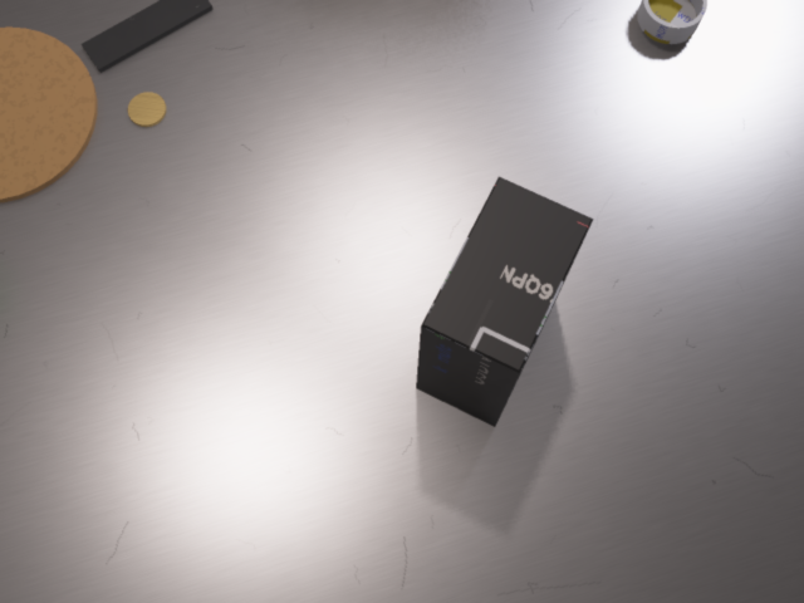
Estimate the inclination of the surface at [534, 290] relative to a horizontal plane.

0°.

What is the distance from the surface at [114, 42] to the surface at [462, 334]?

10 in.

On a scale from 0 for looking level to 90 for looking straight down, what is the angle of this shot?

71°.

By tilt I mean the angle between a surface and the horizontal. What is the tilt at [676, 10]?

0°.

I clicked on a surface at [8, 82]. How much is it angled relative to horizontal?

0°.

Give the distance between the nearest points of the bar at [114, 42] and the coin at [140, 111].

1 in.

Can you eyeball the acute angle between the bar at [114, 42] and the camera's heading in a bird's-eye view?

54°.

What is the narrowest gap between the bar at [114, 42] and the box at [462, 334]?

8 in.

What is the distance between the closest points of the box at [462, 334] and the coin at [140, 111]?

7 in.

